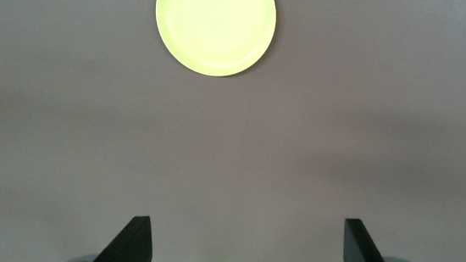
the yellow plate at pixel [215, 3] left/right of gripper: left
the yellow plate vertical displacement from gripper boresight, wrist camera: up by 18cm
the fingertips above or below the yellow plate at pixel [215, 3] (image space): below
